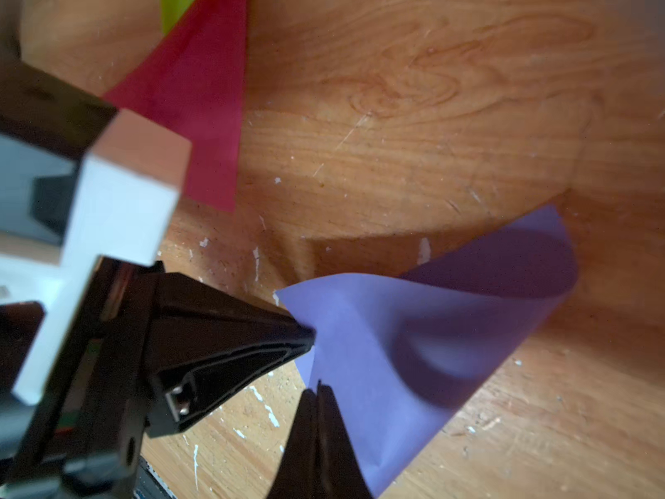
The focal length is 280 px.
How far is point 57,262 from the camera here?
0.071 meters

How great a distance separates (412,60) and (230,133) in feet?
0.368

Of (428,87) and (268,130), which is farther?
(268,130)

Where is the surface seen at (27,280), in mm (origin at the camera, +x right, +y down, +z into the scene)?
(-85, 8, 73)

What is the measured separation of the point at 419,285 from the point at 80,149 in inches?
4.67

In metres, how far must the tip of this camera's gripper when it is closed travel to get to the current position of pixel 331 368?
0.050

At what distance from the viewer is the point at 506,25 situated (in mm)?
100

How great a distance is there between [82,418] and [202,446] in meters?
0.197

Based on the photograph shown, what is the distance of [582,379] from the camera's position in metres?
0.105

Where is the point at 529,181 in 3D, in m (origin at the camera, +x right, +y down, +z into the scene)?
(0.070, -0.023, 0.104)

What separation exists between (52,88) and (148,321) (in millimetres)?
82

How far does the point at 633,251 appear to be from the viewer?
94 mm

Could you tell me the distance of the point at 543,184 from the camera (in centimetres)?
10.2

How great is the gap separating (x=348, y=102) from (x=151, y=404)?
0.503 ft

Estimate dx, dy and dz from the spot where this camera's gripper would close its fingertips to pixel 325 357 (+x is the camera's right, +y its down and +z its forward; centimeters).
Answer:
(0.1, 0.4, 5.2)

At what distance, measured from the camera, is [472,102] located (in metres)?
0.108

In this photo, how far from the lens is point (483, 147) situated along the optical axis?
0.357 feet

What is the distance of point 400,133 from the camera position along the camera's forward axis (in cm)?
12.3

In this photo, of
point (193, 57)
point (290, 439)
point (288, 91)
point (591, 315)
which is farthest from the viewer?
point (193, 57)

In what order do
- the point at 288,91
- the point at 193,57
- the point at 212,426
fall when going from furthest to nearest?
the point at 212,426
the point at 193,57
the point at 288,91

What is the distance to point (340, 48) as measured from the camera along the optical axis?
130mm

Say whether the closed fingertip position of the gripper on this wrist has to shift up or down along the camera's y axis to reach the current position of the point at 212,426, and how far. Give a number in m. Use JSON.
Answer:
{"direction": "down", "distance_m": 0.090}

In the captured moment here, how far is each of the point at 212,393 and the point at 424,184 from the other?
13.9cm

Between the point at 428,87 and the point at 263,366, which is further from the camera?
the point at 263,366

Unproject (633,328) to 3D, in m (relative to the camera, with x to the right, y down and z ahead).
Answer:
(0.097, 0.024, 0.097)

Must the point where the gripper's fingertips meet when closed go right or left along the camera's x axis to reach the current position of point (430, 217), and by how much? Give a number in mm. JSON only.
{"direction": "right", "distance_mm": 46}

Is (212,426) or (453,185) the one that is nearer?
(453,185)
